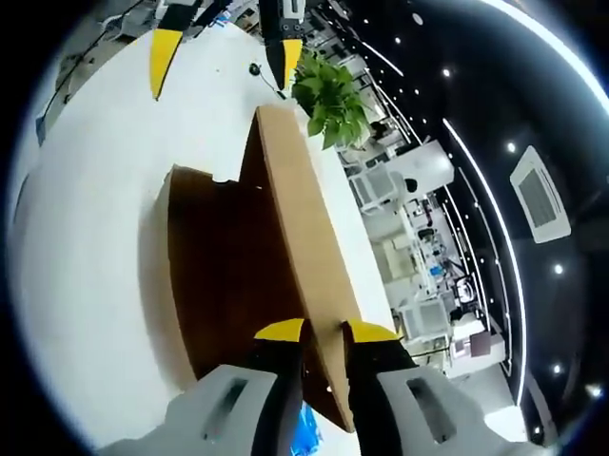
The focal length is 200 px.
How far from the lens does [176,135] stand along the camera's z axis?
11.27 inches

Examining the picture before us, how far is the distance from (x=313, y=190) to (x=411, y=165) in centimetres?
543.0

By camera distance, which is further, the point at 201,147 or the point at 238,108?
the point at 238,108

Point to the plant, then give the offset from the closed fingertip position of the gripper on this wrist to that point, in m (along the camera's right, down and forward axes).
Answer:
(333,100), offset (0.036, -0.455, 0.387)

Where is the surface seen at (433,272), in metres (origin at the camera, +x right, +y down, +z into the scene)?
(2.787, 0.980, 4.209)

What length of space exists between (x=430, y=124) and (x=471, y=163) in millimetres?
1758

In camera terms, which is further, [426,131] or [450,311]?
[426,131]

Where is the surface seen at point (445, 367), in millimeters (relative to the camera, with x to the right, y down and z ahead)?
(2045, 2171, 2162)

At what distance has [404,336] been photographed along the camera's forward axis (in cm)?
188.4

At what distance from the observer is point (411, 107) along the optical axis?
4.394 metres

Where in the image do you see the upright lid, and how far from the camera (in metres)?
[304, 237], 0.129 metres

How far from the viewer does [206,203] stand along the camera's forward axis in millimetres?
265

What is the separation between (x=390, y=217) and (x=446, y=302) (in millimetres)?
1588

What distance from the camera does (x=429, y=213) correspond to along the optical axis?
4731 mm

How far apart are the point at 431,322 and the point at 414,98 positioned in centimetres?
526.1

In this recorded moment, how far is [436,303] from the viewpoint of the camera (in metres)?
1.683

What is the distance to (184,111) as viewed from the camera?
0.312 metres

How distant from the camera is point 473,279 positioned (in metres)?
2.078

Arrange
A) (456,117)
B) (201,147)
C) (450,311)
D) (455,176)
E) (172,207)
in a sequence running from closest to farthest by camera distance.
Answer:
(172,207) → (201,147) → (450,311) → (456,117) → (455,176)
